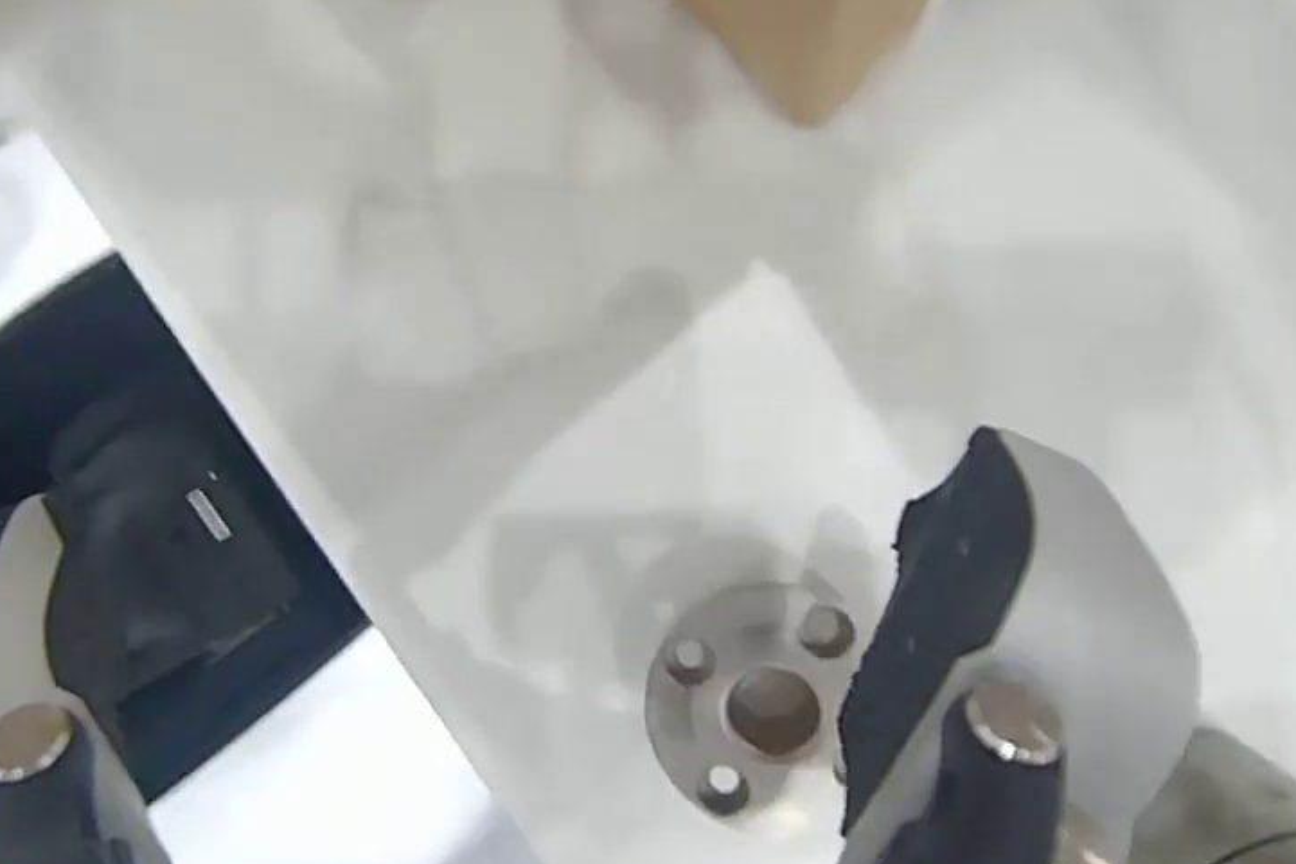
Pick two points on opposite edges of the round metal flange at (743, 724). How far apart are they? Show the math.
Actual size ~ 5.4 cm
Edges: (727, 819), (767, 584)
Size in the image = sqrt((767 - 727)**2 + (819 - 584)**2) = 238 px
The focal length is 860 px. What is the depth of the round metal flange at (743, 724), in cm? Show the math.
Depth = focal length * actual size / size in the image = 860 * 5.4 / 238 = 19.5 cm
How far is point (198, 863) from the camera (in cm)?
50.7
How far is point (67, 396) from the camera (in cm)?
59.8
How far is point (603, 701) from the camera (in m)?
0.218
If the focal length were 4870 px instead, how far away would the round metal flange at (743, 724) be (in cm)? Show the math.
Depth = focal length * actual size / size in the image = 4870 * 5.4 / 238 = 110.5 cm
